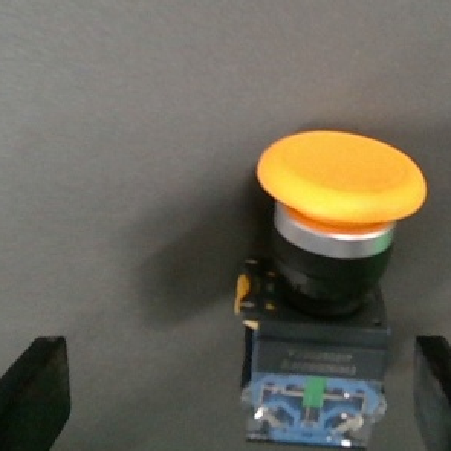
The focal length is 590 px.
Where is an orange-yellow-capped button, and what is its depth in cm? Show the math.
Location: (347, 181)
Edge pixels: (260, 181), (425, 181)
Span in the image = 425 − 260 = 165 px
Real span ≈ 3.7 cm
Depth = focal length × real span / span in the image = 590 × 3.7 / 165 = 13.2 cm
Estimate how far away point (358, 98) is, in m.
0.154
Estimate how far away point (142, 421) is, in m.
0.188
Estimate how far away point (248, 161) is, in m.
0.159
